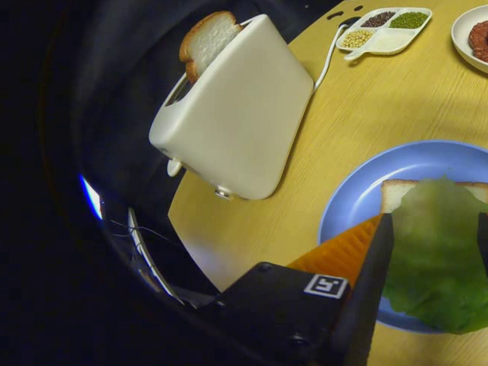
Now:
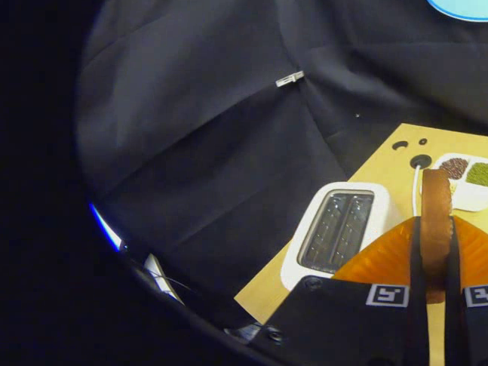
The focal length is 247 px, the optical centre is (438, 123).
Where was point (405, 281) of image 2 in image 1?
on the gripper
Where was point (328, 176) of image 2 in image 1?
hidden
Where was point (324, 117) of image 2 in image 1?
[274, 15]
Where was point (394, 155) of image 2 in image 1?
[326, 23]
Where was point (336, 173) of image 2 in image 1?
hidden
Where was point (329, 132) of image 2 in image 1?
[281, 30]
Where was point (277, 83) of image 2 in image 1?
out of view
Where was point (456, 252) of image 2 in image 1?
on the gripper
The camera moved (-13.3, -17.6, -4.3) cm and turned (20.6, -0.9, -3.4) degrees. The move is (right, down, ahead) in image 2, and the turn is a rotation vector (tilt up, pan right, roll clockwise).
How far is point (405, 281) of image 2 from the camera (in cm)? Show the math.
Match in image 1: it moves with the camera, so can't triangulate
Depth by eye: about 7.5 cm
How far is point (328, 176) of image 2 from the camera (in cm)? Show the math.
Match in image 1: hidden, so can't triangulate
Depth by eye: about 81.3 cm
